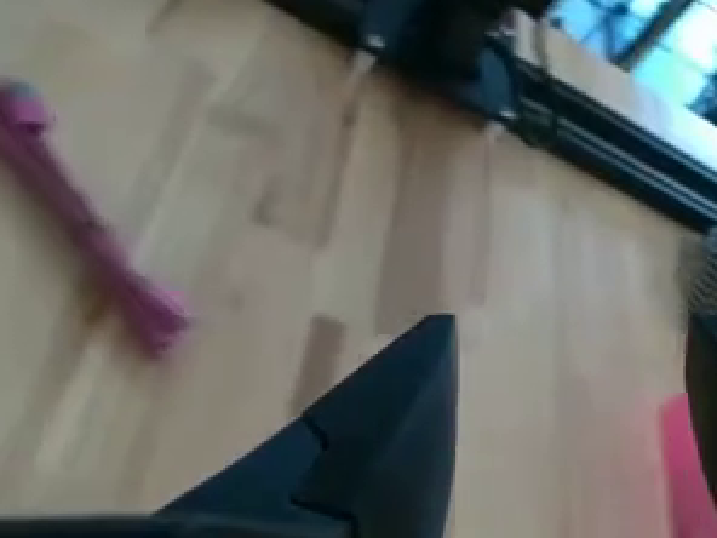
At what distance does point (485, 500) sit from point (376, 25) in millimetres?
314

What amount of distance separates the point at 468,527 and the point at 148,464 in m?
0.148

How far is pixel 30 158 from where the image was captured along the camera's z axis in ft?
1.246

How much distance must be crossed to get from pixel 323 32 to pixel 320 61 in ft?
0.101

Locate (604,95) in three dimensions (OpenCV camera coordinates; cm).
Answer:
(21.3, -15.0, 65.1)

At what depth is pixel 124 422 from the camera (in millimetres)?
339

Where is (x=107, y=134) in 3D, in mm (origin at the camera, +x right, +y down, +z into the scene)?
(-121, -67, 414)

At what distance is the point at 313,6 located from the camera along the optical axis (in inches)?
20.87

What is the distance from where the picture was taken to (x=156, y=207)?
40.2 centimetres

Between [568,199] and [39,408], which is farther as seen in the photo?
[568,199]

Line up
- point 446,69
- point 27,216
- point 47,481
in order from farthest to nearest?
point 446,69, point 27,216, point 47,481

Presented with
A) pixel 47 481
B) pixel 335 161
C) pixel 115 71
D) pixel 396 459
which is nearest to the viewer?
pixel 396 459

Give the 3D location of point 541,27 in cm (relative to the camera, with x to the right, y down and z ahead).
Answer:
(16.0, -21.2, 66.2)

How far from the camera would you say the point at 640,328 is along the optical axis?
1.708 feet

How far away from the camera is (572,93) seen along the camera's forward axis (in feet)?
2.044

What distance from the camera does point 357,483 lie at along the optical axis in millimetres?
65

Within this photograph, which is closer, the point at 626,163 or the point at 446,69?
the point at 446,69

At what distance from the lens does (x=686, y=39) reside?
104.34 inches

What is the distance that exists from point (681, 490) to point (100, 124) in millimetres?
373

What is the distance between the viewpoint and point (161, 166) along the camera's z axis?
418mm

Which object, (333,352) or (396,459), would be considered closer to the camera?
(396,459)

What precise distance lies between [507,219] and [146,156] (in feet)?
0.757

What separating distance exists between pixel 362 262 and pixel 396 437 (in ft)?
1.213
